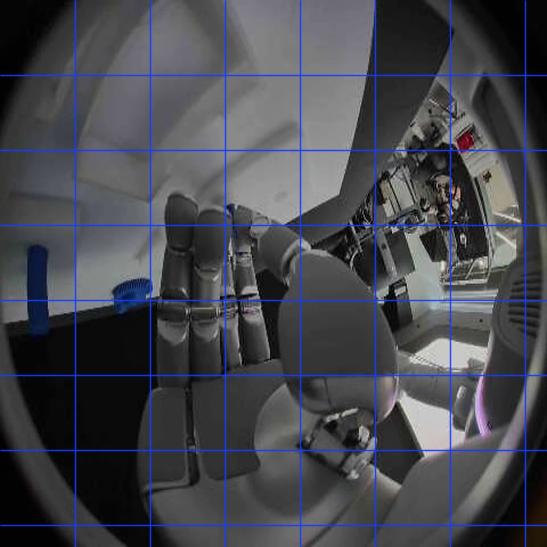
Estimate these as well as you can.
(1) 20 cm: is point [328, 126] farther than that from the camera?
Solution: no
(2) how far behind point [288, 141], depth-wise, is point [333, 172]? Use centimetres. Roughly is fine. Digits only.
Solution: 6
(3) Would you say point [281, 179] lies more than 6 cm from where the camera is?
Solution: yes
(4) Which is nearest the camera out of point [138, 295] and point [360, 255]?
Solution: point [138, 295]
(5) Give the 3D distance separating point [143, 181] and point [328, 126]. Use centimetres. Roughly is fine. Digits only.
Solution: 12
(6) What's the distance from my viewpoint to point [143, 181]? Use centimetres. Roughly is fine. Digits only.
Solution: 6
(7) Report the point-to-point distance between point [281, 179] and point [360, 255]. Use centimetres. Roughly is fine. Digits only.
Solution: 127
